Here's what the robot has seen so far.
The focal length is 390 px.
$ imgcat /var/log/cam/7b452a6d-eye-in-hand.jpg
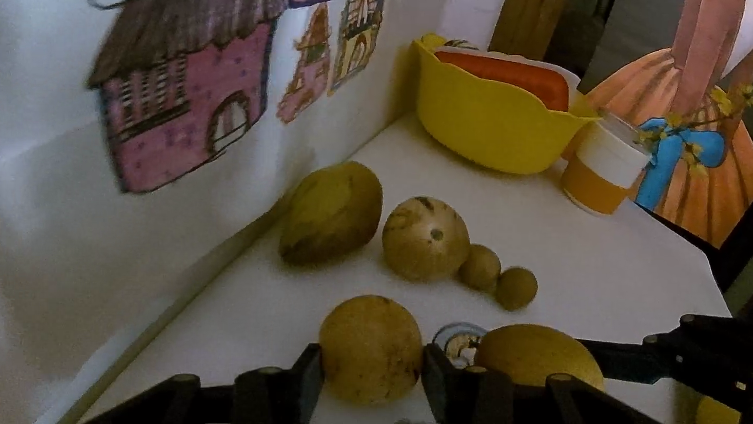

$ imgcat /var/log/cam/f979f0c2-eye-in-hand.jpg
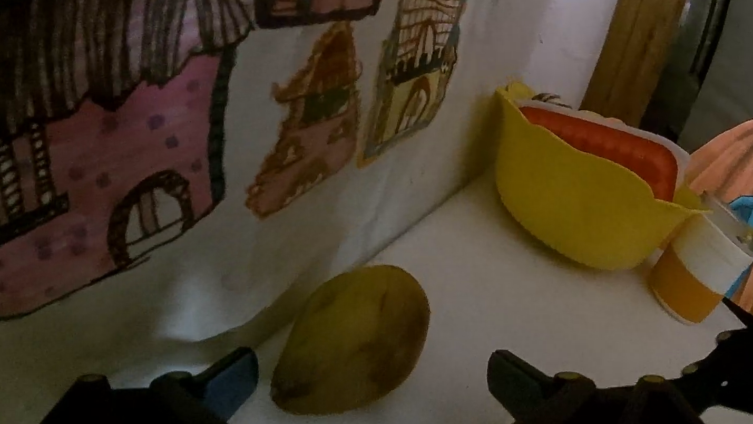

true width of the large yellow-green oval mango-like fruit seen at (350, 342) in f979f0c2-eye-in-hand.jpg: 4.8 centimeters
